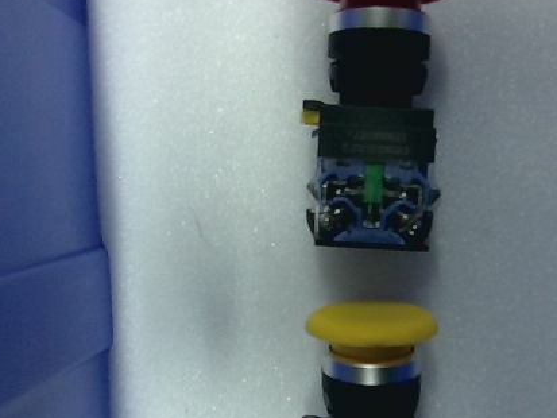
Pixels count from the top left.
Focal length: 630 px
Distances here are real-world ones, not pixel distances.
[INFO] line length the spot at column 250, row 55 to the spot at column 367, row 10: 51 mm.
[INFO] the spot at column 375, row 287 depth value: 209 mm.
[INFO] depth of the spot at column 410, row 38: 173 mm.
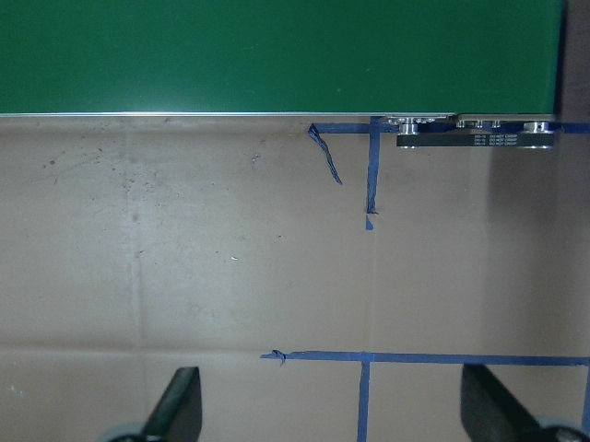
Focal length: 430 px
[INFO] line length the spot at column 550, row 396 to the spot at column 234, row 160: 418 mm.
[INFO] the spot at column 135, row 235 depth value: 446 mm.
[INFO] depth of the spot at column 550, row 396: 456 mm.
